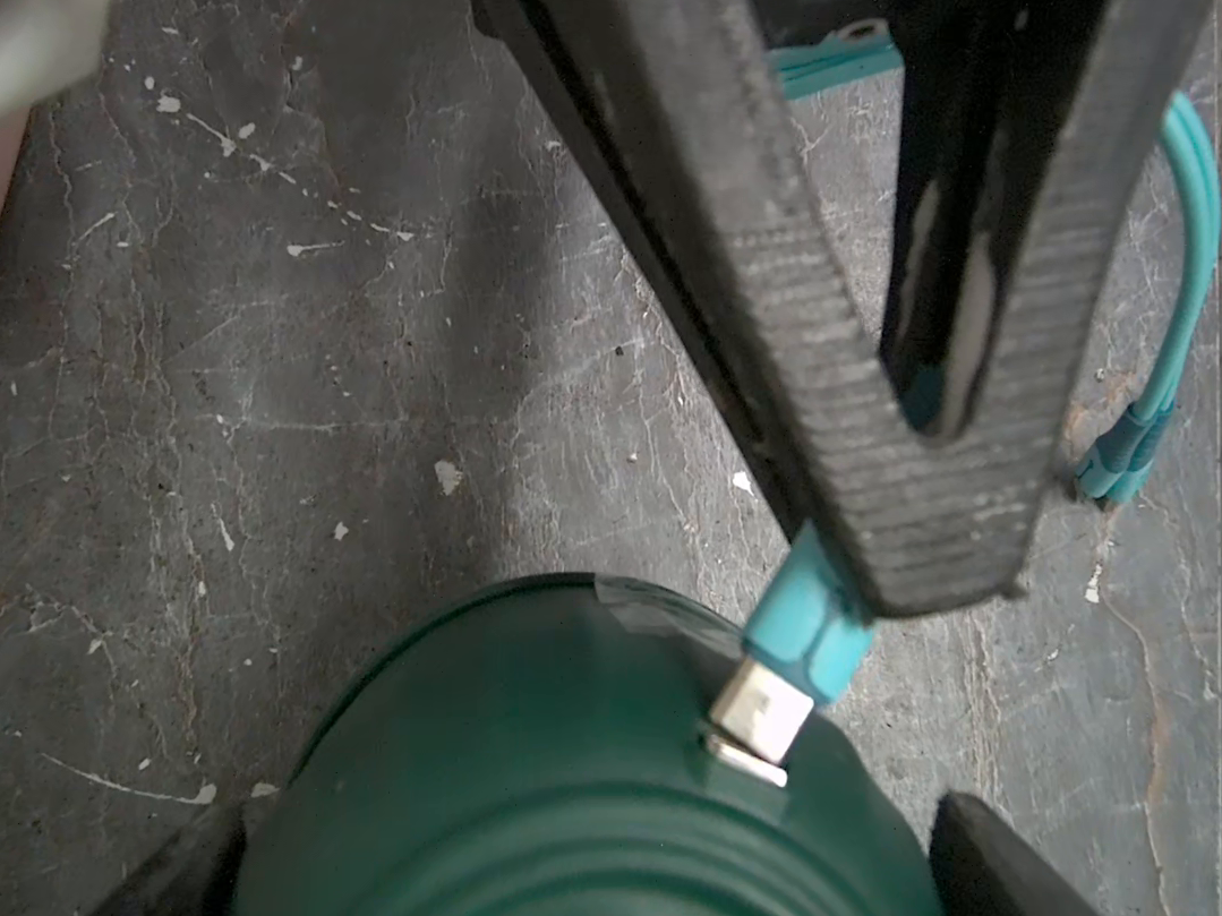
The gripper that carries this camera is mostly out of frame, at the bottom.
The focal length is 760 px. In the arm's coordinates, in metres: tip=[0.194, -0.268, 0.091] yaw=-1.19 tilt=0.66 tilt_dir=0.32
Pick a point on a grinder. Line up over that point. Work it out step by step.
Grinder: at (565, 906)
Going straight down, the gripper lands at: (589, 854)
Error right in the picture ≈ -0.003 m
Error up in the picture ≈ 0.007 m (measured parallel to the ground, though from here the point appears below the landing spot)
Picture right, in the arm's axes = (cos(yaw), sin(yaw)) = (cos(-1.19), sin(-1.19)) = (0.372, -0.928)
Picture up, in the arm's axes = (-sin(yaw), cos(yaw)) = (0.928, 0.372)
Move = error right × picture right + error up × picture up = -0.003 × (0.372, -0.928) + 0.007 × (0.928, 0.372) = (0.005, 0.005) m
New position = tip + move = (0.194, -0.268) + (0.005, 0.005) = (0.199, -0.263) m
Length of the move = √(0.005² + 0.005²) = 0.007 m
Lined up before moving (within 0.02 m)? 0.007 < 0.02, so yes
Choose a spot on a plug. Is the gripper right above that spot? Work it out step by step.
Plug: at (805, 625)
Going straight down, the gripper lands at: (589, 854)
Error right in the picture ≈ 0.018 m
Error up in the picture ≈ 0.028 m
Picture right, in the arm's axes = (cos(yaw), sin(yaw)) = (cos(-1.19), sin(-1.19)) = (0.372, -0.928)
Picture up, in the arm's axes = (-sin(yaw), cos(yaw)) = (0.928, 0.372)
Move = error right × picture right + error up × picture up = 0.018 × (0.372, -0.928) + 0.028 × (0.928, 0.372) = (0.033, -0.006) m
New position = tip + move = (0.194, -0.268) + (0.033, -0.006) = (0.227, -0.274) m
Length of the move = √(0.033² + (-0.006)²) = 0.034 m
Lined up (within 0.02 m)? 0.034 ≥ 0.02, so no
